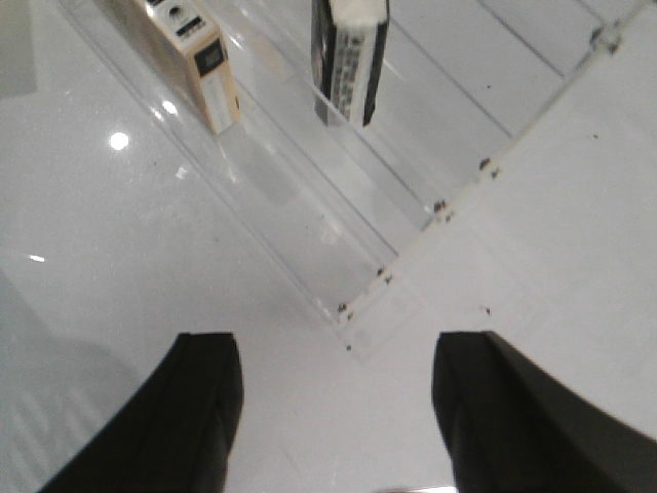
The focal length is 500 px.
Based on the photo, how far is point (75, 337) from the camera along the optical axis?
29.8 cm

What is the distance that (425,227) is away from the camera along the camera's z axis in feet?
1.06

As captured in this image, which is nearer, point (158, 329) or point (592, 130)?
point (158, 329)

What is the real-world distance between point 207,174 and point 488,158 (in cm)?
18.6

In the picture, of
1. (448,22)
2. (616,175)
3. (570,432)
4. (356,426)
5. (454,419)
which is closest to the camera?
(570,432)

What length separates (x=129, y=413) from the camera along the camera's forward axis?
0.09m

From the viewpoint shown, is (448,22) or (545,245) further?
(448,22)

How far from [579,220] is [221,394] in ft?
0.99

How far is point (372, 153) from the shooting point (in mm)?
338

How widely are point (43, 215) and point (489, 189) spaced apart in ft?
0.93

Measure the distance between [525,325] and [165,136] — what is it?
0.846 feet

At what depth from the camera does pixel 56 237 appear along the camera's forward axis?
1.030ft

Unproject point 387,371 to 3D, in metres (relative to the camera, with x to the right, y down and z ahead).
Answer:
(0.037, 0.081, 0.299)

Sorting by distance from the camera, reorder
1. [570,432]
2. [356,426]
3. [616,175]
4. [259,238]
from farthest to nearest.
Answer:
1. [616,175]
2. [259,238]
3. [356,426]
4. [570,432]

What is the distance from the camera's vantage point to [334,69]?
20.8 cm

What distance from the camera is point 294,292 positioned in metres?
0.31

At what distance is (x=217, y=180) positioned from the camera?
328mm

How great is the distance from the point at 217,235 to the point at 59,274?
0.10 meters

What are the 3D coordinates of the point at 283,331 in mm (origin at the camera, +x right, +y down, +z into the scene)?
(-25, 58, 303)

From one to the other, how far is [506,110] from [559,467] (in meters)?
0.32

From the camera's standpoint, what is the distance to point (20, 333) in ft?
0.97

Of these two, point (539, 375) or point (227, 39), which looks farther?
point (227, 39)

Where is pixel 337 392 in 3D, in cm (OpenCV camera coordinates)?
(0.7, 9.2, 29.5)
